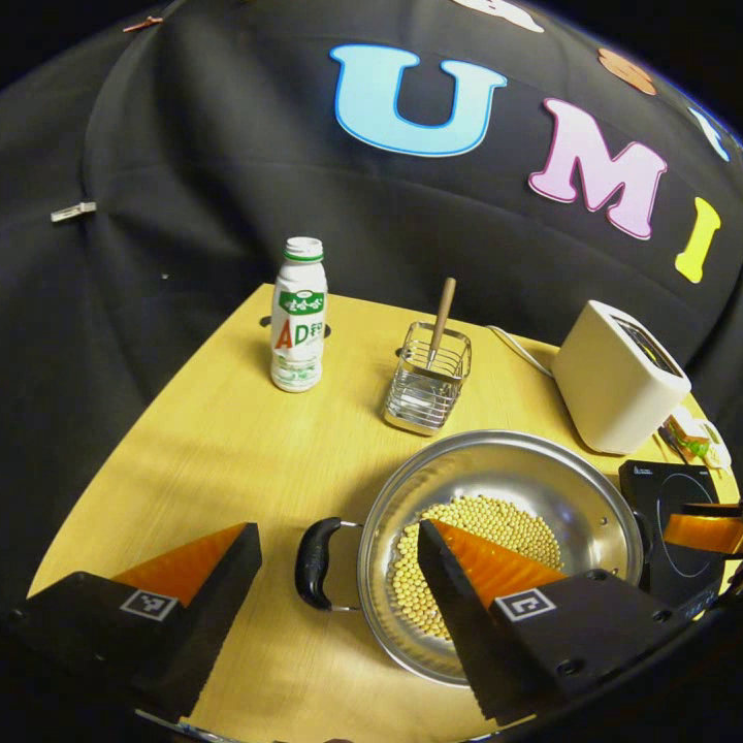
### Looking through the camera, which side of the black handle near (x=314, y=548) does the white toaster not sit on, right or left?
left

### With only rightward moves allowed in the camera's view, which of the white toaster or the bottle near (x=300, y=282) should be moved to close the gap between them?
the bottle

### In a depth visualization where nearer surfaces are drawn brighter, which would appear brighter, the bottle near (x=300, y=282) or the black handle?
the black handle

